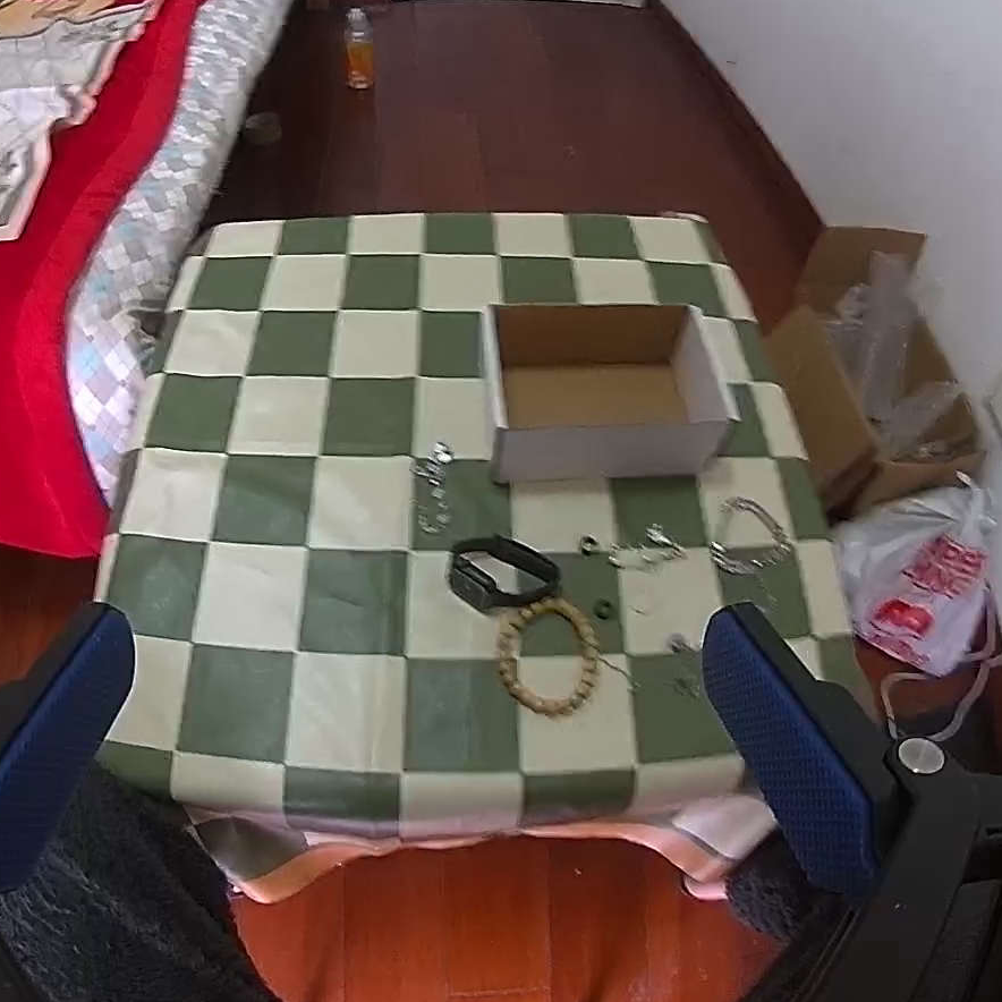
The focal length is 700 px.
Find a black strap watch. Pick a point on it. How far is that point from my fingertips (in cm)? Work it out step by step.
Where the fingertips would meet: at (412, 584), depth ≈ 13.1 cm
Black strap watch: at (468, 578), depth ≈ 45.8 cm
Ahead = object depth - fingertip depth = 45.8 - 13.1 = 32.7 cm
Right of the fingertips ≈ 3.7 cm
Down from the fingertips ≈ 8.3 cm
Total distance = √(ahead² + right² + down²) = √(32.7² + 3.7² + 8.3²) = 33.9 cm
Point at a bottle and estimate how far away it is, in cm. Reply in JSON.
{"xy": [362, 61], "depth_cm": 176.3}
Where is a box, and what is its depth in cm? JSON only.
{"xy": [594, 389], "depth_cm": 58.6}
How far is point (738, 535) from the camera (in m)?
0.499
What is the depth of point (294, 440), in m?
0.564
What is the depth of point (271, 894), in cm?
46.6
